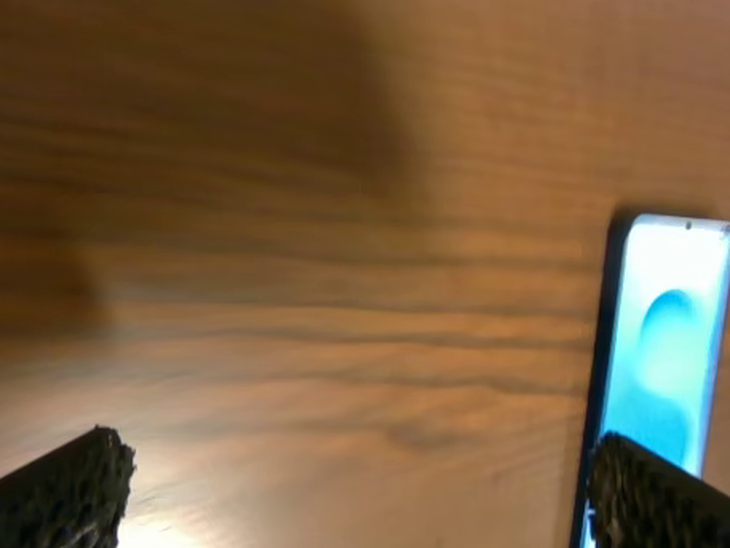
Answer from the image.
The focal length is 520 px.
Camera distance of point (633, 492)? About 3.2 inches.
Checking: how far is point (706, 457) from my camera right now? About 10.1 inches.
Say whether point (654, 387) is located less than 6 inches from the camera that shot this. Return a boolean. False
Kindly provide the distance between point (441, 82) and point (19, 352). About 5.0 inches.
closest to cam between point (224, 301) and point (441, 82)? Point (224, 301).
Give me the depth of point (19, 352). About 4.2 inches.
Q: distance between point (633, 492) and point (130, 382)? About 4.1 inches.
